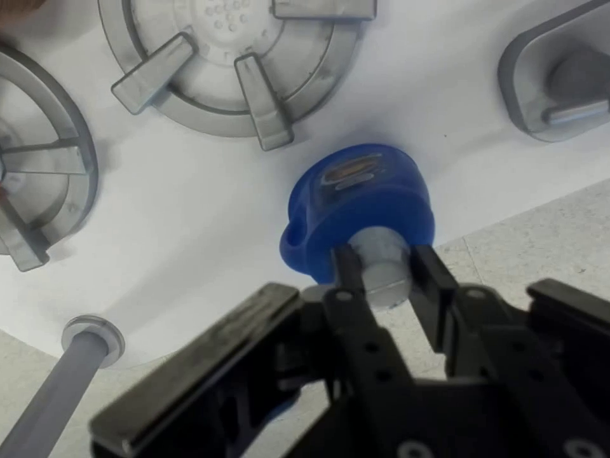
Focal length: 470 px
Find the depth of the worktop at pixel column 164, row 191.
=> About 0.284 meters from the camera.
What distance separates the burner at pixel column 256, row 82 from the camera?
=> 0.231 meters or so.
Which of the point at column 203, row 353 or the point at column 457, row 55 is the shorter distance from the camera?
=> The point at column 203, row 353 is closest.
